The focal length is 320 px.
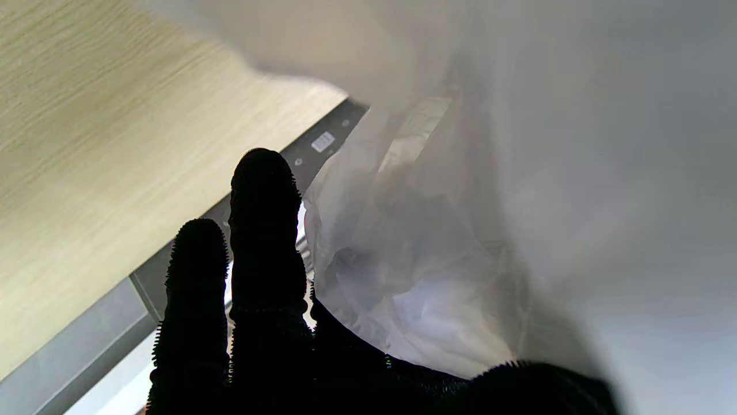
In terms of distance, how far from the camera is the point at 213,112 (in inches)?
9.88

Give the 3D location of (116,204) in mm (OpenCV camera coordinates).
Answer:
(-193, -3, 249)

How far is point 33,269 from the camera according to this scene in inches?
9.31

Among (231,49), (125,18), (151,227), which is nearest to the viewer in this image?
(125,18)

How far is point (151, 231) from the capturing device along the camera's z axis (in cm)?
30.9

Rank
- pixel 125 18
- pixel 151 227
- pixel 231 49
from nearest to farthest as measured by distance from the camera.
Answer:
pixel 125 18 → pixel 231 49 → pixel 151 227

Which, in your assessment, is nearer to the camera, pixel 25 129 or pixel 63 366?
pixel 25 129

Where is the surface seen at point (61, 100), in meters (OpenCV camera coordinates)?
(-0.158, -0.058, 0.165)

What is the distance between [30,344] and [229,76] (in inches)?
12.93

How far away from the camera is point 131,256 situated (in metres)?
0.315

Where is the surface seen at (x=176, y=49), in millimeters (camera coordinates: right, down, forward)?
(-111, -97, 191)

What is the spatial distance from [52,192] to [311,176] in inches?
8.99

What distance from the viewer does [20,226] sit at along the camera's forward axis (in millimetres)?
202

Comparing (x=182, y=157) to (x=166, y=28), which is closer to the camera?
(x=166, y=28)

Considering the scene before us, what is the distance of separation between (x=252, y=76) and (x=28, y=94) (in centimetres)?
13.7

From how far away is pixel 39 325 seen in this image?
289mm

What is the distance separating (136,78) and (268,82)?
0.106 metres

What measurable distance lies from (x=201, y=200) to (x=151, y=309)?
0.121 metres

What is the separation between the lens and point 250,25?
211 millimetres

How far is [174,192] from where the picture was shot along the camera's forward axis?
0.291 metres

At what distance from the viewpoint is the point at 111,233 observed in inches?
10.65

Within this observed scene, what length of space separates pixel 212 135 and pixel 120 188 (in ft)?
0.264

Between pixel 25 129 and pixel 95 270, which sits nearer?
pixel 25 129
